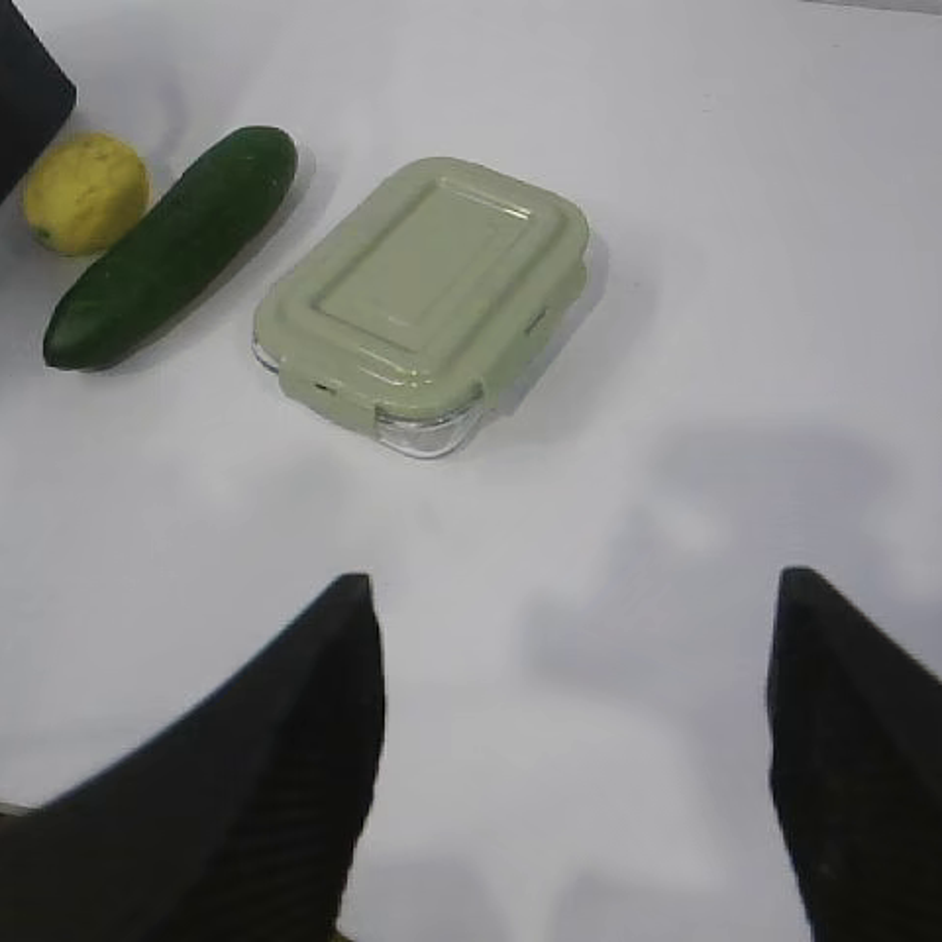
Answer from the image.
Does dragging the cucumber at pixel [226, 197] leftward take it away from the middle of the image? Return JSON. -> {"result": "yes"}
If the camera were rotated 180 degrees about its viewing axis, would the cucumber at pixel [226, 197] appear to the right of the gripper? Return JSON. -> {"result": "yes"}
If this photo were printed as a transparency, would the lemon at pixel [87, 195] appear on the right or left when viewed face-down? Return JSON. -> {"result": "right"}
